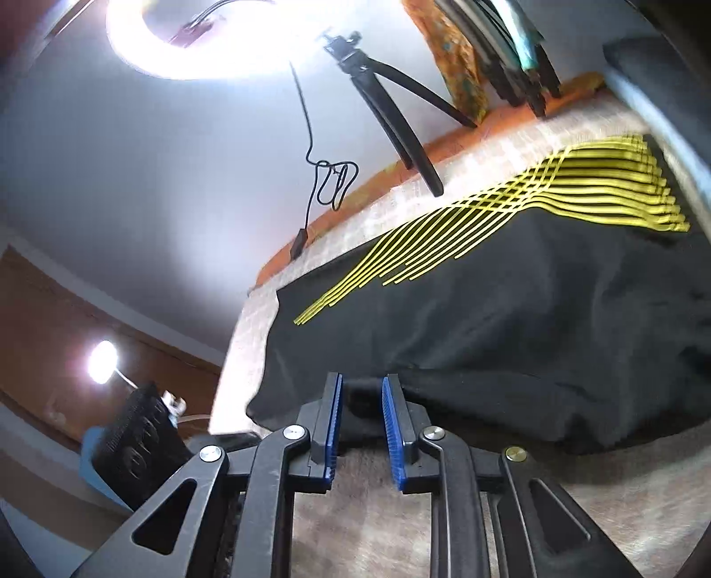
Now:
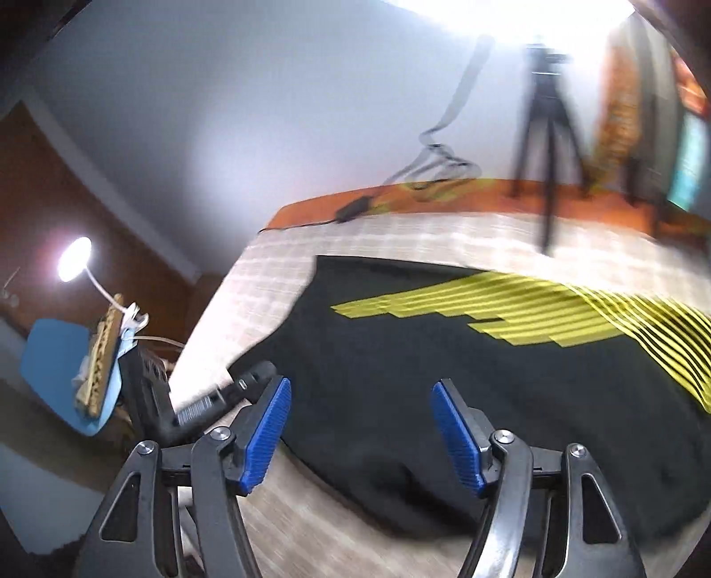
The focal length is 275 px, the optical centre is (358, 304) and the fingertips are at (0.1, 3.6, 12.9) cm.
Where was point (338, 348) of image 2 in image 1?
[303, 351]
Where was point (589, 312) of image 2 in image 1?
[478, 214]
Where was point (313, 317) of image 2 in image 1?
[283, 337]
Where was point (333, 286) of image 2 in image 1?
[291, 307]
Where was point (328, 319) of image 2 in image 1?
[292, 333]
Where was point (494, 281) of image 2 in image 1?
[394, 237]
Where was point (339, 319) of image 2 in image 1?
[299, 328]
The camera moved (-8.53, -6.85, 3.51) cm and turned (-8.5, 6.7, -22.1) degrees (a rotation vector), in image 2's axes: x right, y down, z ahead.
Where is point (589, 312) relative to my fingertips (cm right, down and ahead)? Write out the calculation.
Match in image 1: (478, 214)
Lens distortion: too large to triangulate
Depth by eye ≈ 16.1 cm
Right of the camera ≈ 18.6 cm
Down from the camera ≈ 0.6 cm
From the fingertips = (right, down, depth) − fingertips = (18.6, 0.6, 16.1) − (0.1, 3.6, 12.9) = (18.5, -3.0, 3.2) cm
Would the fingertips close on that exact spot? no
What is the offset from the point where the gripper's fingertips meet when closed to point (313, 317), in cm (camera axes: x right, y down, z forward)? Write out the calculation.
Match in image 1: (283, 337)
Lens distortion: small
Without the rotation = (283, 337) rotated by (8.5, -6.7, 22.1) degrees = (248, 259)
Parallax in x = 248 − 313 = -65 px
Pixels from centre = 248 − 358 = -110 px
Depth = (focal length × move right − pixels from centre × move ahead) / parallax = (275 × (-8.53) − (-110) × 3.51) / (-65) = (-2345.75 − (-386.1)) / (-65) = -1959.65 / (-65) = 30.1 cm
Right of the camera = (x − centre x) × depth / focal length = (313 − 358) × 30.1 / 275 = -4.9 cm
Down from the camera = (y − centre y) × depth / focal length = (317 − 304) × 30.1 / 275 = 1.4 cm
From the fingertips = (right, down, depth) − fingertips = (-4.9, 1.4, 30.1) − (0.1, 3.6, 12.9) = (-5.0, -2.2, 17.2) cm
Would the fingertips close on that exact spot? no
